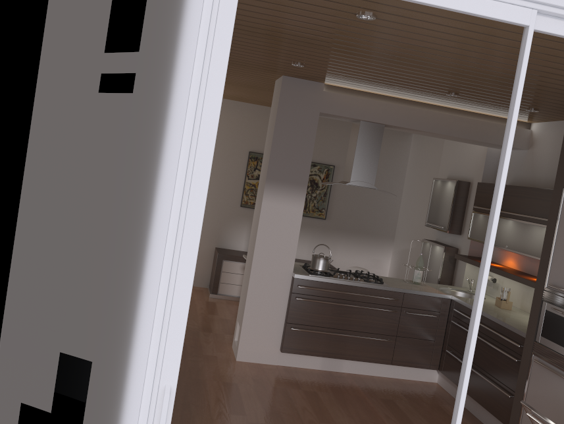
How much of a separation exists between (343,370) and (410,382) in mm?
680

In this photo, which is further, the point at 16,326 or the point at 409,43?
the point at 409,43

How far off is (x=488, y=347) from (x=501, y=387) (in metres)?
0.37

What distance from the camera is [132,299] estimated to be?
188 cm

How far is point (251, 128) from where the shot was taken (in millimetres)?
8270

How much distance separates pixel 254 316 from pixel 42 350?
3749 millimetres

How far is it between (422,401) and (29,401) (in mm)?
4199

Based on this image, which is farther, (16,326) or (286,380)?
(286,380)

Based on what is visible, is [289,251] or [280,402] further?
[289,251]

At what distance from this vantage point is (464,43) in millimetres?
3269

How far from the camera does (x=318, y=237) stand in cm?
862

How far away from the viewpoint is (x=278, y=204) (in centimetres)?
546

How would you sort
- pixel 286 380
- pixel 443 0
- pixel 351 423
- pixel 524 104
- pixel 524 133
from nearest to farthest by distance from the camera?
pixel 443 0 < pixel 351 423 < pixel 524 104 < pixel 286 380 < pixel 524 133

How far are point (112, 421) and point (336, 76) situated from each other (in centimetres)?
372

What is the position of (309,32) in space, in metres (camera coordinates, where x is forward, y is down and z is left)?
(3.57, -1.10, -0.17)

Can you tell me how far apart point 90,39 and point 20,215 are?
1.93 feet

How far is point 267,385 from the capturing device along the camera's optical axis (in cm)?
506

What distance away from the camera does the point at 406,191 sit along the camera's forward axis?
8656 millimetres

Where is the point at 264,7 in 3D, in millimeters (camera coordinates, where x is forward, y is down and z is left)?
(3165, -1116, 94)

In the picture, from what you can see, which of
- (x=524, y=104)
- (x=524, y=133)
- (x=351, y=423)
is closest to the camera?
(x=351, y=423)

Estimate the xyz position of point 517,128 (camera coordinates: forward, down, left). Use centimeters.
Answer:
(582, -82, -232)

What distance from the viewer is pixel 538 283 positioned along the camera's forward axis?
4.47 meters

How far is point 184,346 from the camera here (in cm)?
568
